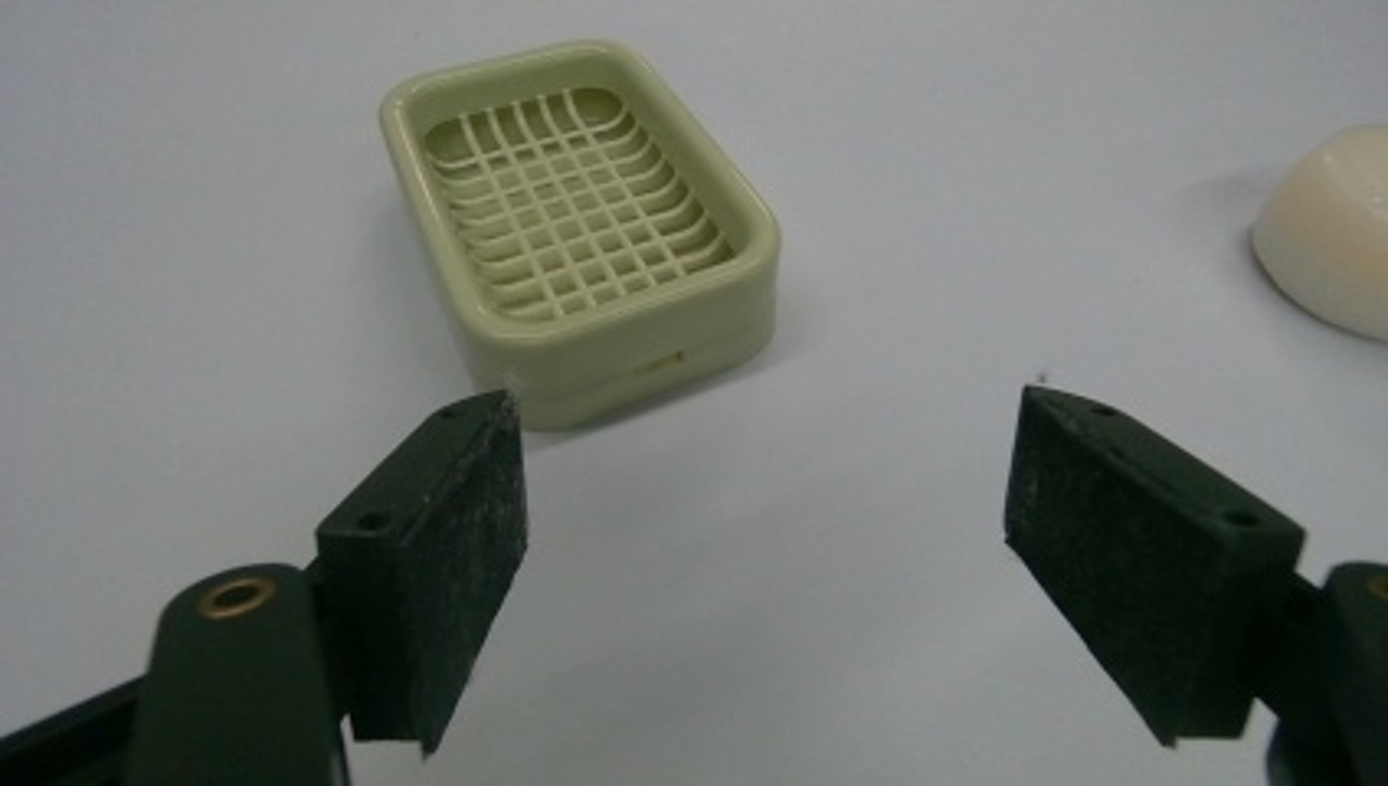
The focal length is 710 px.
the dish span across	84 millimeters
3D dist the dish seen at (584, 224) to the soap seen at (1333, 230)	211 millimeters
